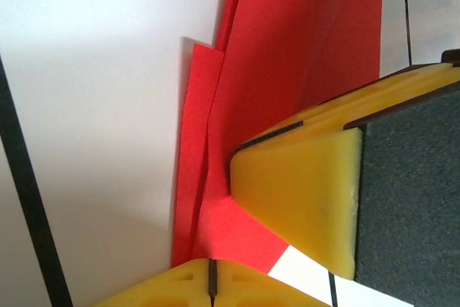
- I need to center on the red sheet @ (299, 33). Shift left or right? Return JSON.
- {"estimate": "right"}
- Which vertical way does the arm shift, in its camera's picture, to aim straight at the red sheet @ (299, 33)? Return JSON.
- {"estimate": "up"}
